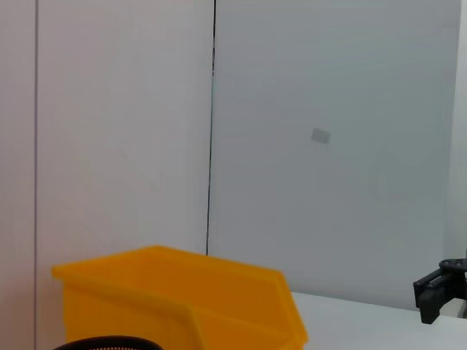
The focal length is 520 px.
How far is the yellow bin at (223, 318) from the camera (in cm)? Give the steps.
Real span ≈ 23.2 cm
Opposite edges: (64, 316), (299, 316)
Span in pixels = 299 - 64 = 235 px
Depth = focal length * real span / span in pixels = 520 * 23.2 / 235 = 51.3 cm
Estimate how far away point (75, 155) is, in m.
0.606
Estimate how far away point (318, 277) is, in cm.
86.9
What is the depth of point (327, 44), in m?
0.851
